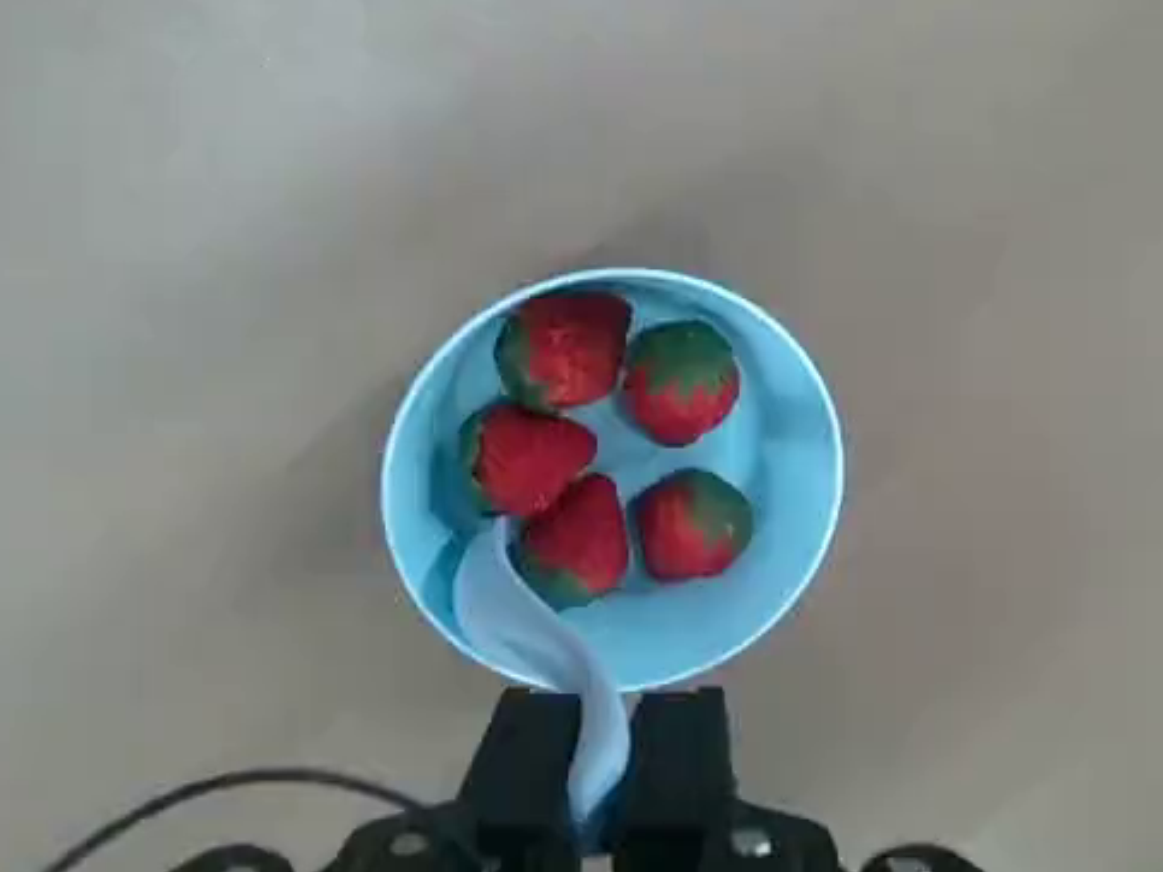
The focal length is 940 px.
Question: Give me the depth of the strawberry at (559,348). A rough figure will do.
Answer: Somewhere near 24 cm.

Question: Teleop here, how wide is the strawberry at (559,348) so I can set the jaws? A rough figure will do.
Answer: Best guess: 3 cm.

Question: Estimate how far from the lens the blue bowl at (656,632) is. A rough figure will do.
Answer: 27 cm.

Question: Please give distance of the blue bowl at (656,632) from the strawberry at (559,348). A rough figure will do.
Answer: ~9 cm

